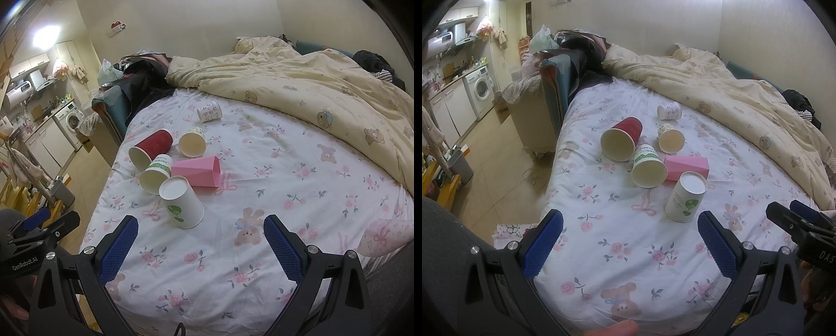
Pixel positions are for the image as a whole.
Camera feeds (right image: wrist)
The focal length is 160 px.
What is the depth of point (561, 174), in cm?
33.1
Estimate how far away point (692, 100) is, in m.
0.603
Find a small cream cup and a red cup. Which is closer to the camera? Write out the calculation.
Small cream cup: at (670, 138), depth ~ 40.0 cm
Red cup: at (623, 141), depth ~ 35.7 cm
Comparison: 35.7 < 40.0
Closer: red cup
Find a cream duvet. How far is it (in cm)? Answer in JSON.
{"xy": [733, 87], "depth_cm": 76.6}
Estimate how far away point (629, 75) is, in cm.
85.5
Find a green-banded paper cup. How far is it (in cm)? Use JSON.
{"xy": [648, 167], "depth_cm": 31.0}
